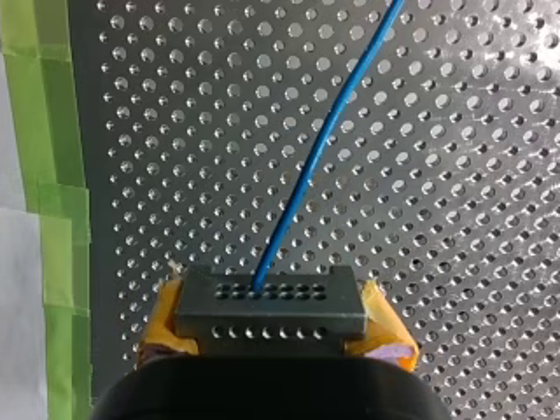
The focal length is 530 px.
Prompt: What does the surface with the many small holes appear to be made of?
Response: Shiny, silvery metal

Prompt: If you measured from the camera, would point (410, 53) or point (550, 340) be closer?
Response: It's point (410, 53).

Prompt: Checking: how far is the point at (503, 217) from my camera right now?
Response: Roughly 380 millimetres from the viewpoint.

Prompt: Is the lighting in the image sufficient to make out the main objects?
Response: Yes, the lighting is sufficient to make out the main objects.

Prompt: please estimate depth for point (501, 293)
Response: 400 millimetres, roughly.

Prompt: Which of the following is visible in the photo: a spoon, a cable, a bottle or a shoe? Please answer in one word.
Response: Cable

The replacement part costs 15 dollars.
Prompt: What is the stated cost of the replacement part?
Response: The replacement part costs 15 dollars.

